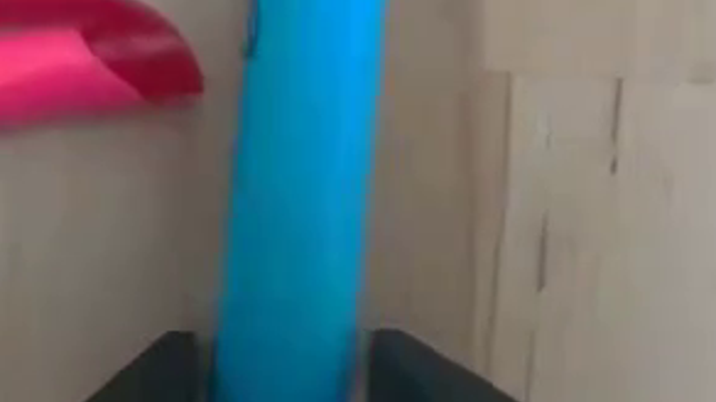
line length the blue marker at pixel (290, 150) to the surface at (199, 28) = 2.7 cm
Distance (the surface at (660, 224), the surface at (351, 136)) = 5.6 cm
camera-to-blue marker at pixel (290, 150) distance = 9.4 cm
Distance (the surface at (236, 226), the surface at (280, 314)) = 1.2 cm
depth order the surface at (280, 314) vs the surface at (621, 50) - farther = The surface at (621, 50)
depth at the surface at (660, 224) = 12.8 cm
